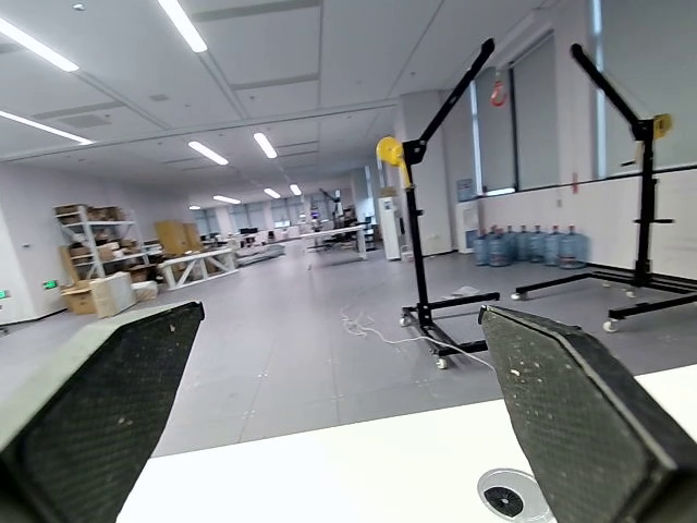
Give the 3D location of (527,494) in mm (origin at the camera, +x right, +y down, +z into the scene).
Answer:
(149, 173, 274)

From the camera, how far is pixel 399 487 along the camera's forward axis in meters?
0.302

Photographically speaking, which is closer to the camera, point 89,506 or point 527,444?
point 89,506

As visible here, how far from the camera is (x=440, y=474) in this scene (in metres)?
0.309

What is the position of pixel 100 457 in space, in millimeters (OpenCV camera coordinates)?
(-43, 30, 57)

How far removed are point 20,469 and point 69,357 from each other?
0.061ft

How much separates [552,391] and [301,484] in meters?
0.323

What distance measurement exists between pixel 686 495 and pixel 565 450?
22 millimetres

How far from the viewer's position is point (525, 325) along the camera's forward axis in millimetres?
74

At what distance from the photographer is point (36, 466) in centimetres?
4.5

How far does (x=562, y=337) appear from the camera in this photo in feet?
0.207

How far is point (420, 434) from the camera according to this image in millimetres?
365

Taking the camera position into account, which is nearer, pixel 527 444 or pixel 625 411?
pixel 625 411

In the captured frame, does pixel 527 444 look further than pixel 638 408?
Yes

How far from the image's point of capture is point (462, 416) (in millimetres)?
385

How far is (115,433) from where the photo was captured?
0.061m

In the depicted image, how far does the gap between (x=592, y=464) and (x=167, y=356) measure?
0.087 m

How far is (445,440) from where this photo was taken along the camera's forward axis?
0.350m

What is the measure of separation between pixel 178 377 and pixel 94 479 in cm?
2.9

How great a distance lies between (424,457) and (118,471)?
326mm

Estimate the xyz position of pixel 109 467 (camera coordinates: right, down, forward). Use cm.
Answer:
(-4.3, 3.3, 5.9)
